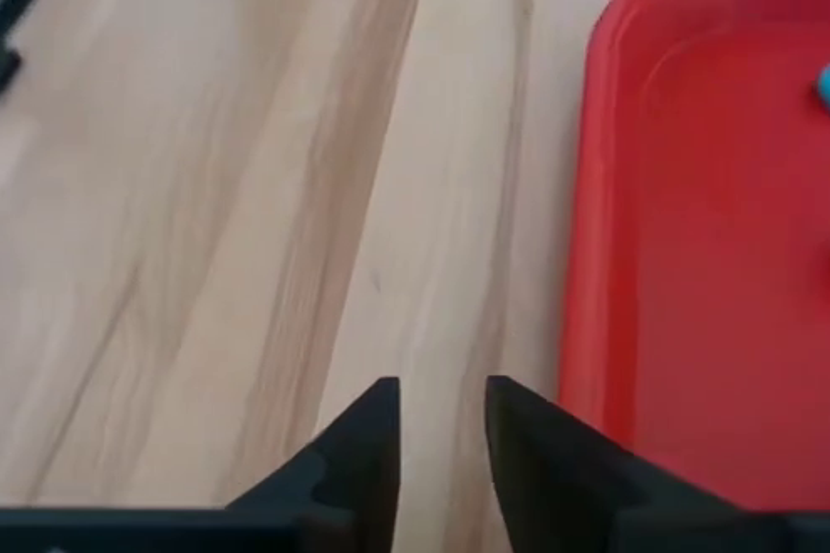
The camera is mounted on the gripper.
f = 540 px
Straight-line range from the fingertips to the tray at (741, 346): 3.4 inches.
